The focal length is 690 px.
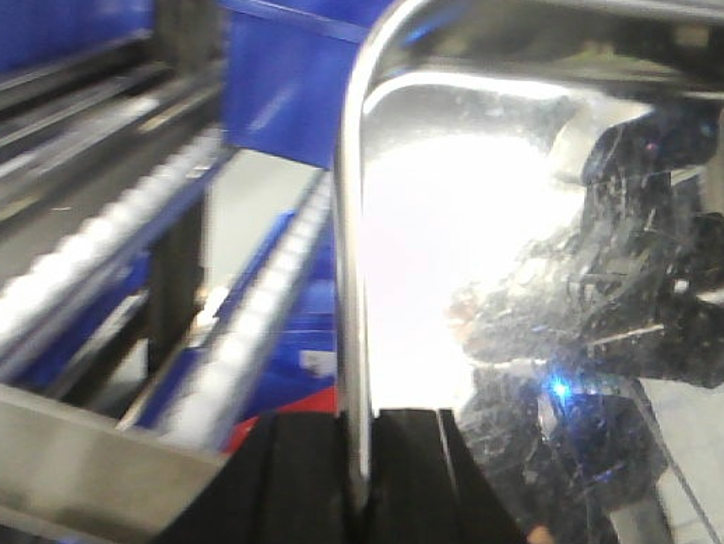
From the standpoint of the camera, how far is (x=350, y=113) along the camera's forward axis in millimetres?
155

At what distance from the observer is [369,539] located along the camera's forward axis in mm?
85

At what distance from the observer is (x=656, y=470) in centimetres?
19.0

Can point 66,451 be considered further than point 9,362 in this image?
No

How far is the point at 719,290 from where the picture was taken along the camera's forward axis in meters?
0.211

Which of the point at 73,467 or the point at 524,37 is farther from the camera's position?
the point at 73,467

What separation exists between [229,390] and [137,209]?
22.5cm

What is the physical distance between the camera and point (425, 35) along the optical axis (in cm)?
18.6

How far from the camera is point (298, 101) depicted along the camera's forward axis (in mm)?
738

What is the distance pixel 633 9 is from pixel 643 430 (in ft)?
0.392

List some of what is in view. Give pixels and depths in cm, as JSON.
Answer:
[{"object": "shiny silver tray", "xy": [471, 228], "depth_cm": 18.3}, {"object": "blue bin", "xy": [290, 60], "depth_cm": 71.1}]

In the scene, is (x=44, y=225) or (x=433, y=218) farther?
(x=44, y=225)

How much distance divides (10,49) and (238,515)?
0.776 meters

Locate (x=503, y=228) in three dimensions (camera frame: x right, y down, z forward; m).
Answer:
(0.038, -0.012, 0.186)

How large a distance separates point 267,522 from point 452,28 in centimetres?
14.7

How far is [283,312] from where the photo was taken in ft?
2.235

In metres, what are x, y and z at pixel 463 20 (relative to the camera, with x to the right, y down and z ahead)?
(0.028, -0.069, 0.188)

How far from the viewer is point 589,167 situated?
0.200m
